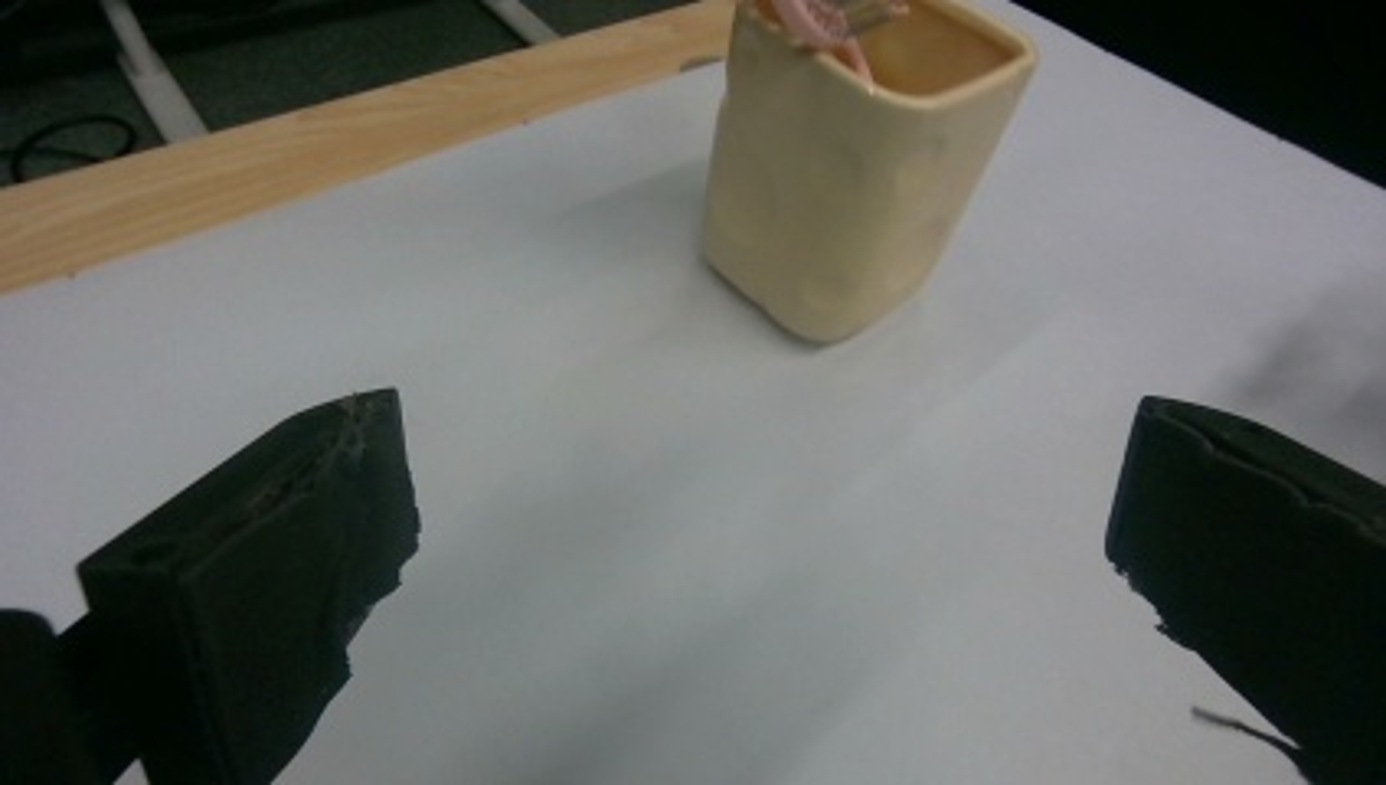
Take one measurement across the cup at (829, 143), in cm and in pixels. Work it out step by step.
True size: about 9.8 cm
Endpoints: (727, 91), (962, 212)
Size in pixels = sqrt((962 - 727)^2 + (212 - 91)^2) = 264 px
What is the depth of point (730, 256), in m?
0.287
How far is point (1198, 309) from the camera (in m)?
0.338
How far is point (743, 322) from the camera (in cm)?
29.3
